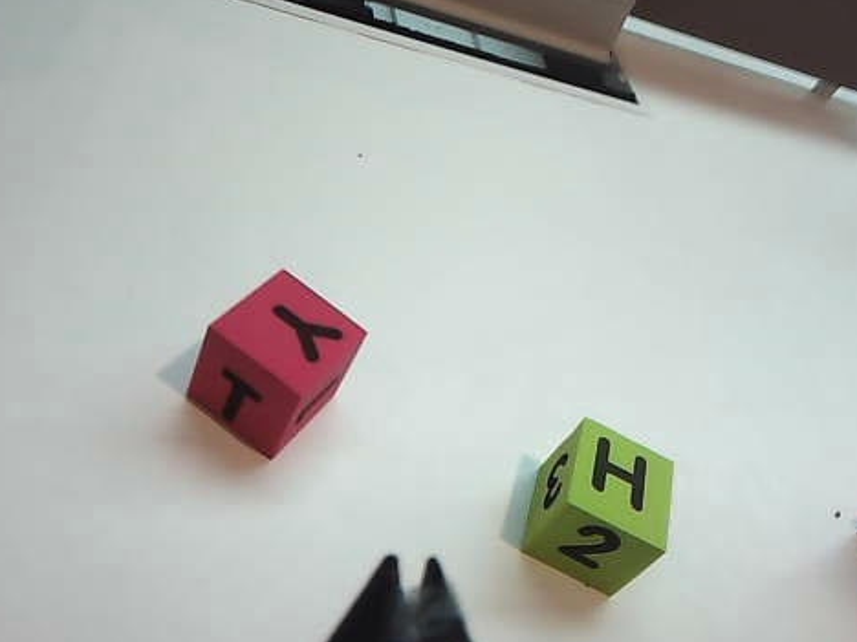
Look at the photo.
Query: How far must the arm move sideways so the gripper is aligned with the pinkish-red block at (277, 355), in inches? Return JSON. Use signs: + is right.
Result: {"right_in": -3.2}
Query: What's the fingertip-to-target distance if the target is the lime green block at (597, 520), in inches? Return JSON.
Result: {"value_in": 11.3}
Query: Please report the distance between the lens and the pinkish-red block at (277, 355). In inches, please. Return JSON.
Result: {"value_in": 13.7}
